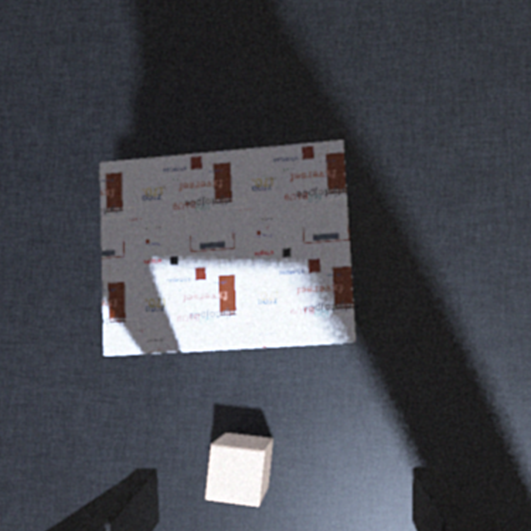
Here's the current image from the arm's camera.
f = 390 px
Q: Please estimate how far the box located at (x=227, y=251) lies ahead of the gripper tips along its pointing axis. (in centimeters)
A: about 6.6 centimeters
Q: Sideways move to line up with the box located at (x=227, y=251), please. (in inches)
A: 1.3 inches to the left
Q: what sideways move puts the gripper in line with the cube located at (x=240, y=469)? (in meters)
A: 0.036 meters to the left
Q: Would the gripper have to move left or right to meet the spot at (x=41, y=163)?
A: left
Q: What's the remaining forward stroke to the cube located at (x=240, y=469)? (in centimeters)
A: about 10.8 centimeters
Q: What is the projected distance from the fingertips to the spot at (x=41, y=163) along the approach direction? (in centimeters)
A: about 18.2 centimeters
